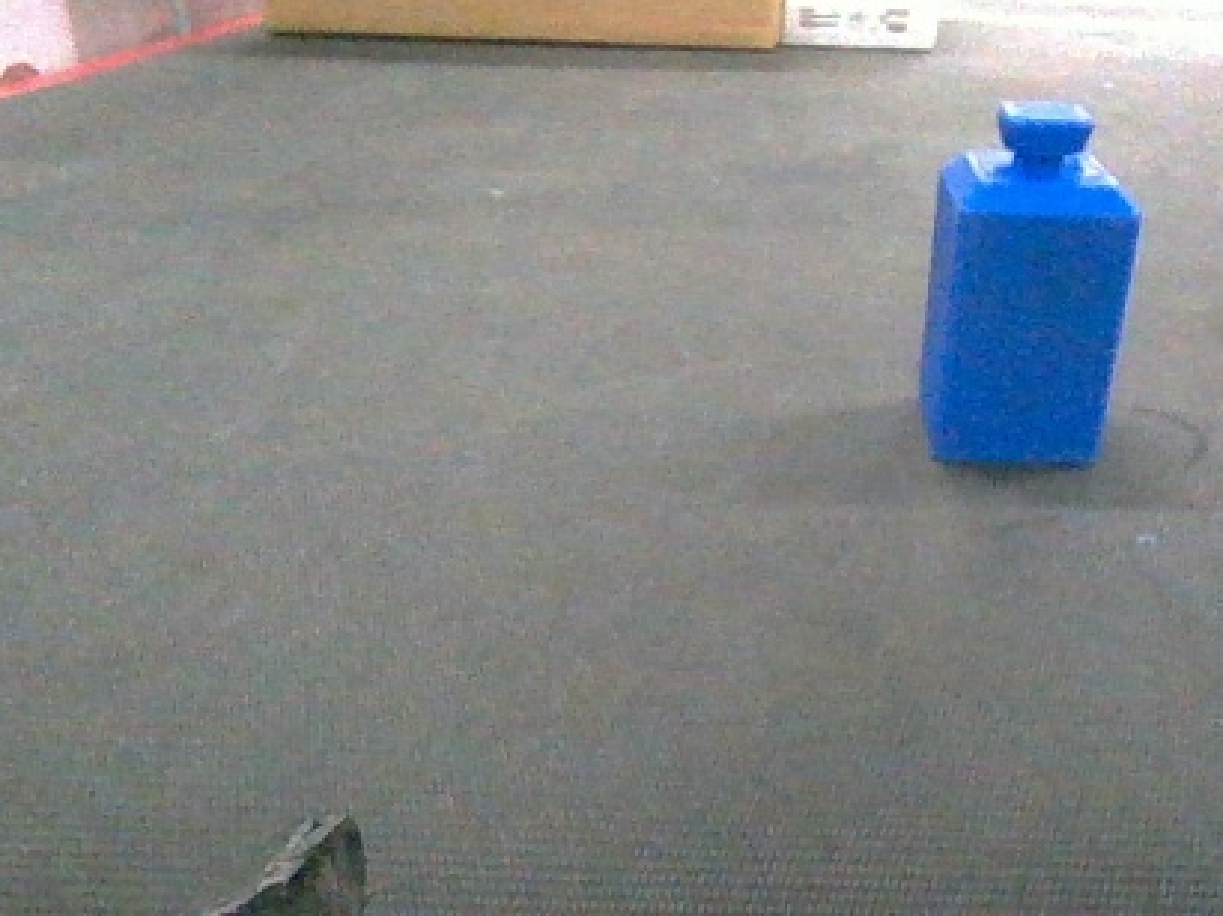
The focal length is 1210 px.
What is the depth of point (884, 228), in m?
0.552
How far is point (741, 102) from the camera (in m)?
0.820
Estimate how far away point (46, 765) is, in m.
0.226
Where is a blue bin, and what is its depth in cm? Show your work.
Position in the image: (1036, 228)
Edges: (1014, 462), (1050, 103)
Apparent size = √((1050 − 1014)² + (462 − 103)²) = 361 px
Real size ≈ 9.3 cm
Depth = focal length × real size ÷ apparent size = 1210 × 9.3 ÷ 361 = 31.2 cm
